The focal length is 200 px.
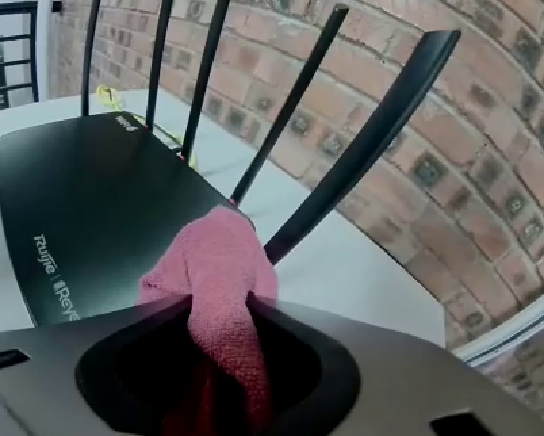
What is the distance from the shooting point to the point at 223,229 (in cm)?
11.2

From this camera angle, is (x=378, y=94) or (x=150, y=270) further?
(x=378, y=94)

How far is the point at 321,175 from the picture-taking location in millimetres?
365

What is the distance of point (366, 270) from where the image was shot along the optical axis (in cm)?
31.0

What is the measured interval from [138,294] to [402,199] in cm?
37.1

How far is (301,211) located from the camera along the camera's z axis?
10.3cm

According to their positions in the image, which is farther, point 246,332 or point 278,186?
point 278,186

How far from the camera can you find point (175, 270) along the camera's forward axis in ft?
0.354

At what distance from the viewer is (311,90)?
0.301m

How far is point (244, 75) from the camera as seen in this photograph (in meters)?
0.331

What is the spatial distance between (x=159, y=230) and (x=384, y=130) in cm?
15.0

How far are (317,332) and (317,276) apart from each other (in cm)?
18.7

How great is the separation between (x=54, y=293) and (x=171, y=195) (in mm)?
117

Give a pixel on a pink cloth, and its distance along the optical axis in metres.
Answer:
[217,272], 0.099 metres

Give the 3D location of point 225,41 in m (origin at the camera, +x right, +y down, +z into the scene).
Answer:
(-0.076, -0.348, 0.309)

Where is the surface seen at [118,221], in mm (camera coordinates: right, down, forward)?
(-111, 5, 123)

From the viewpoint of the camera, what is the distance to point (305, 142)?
13.77 inches

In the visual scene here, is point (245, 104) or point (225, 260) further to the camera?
point (245, 104)
